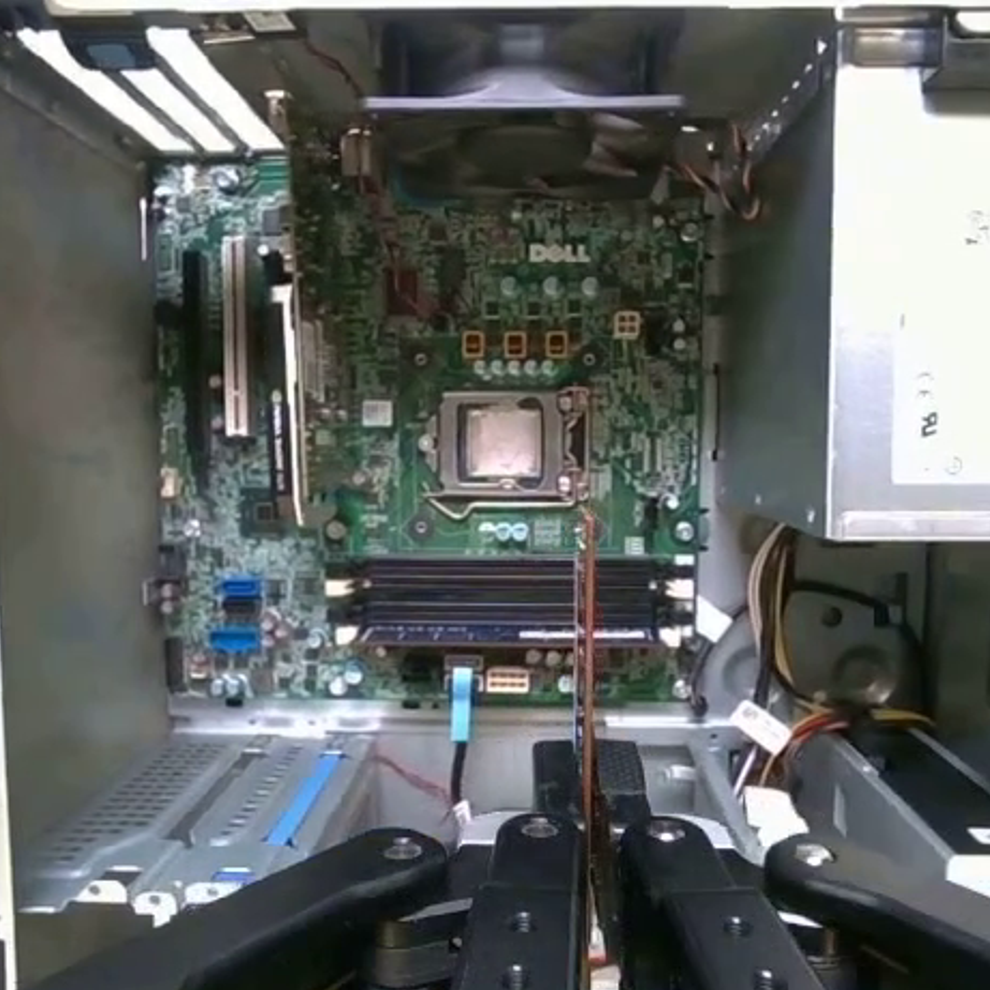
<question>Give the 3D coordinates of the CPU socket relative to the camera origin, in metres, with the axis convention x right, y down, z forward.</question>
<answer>(-0.004, -0.028, 0.377)</answer>
